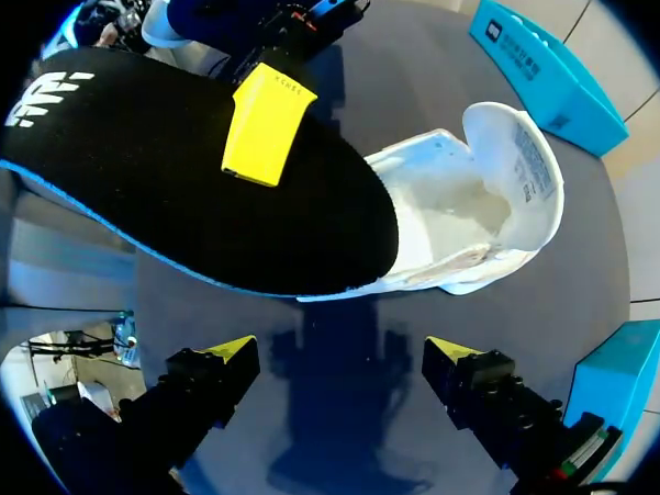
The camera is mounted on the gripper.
Q: What is the depth value of the surface at (437,96) in millimetres?
A: 258
Q: the depth at the surface at (289,451) in millimetres?
A: 179
Q: Find the depth of the surface at (297,400). I need it in millimetres.
A: 193
Q: So how far away from us is the surface at (524,339) in this picture in millimetres?
A: 185
Q: quick q: the surface at (487,138) under 40 millimetres from the cam? True or false?
A: False.
Q: quick q: the surface at (328,104) farther from cam than the surface at (276,370)? True or false?
A: True.
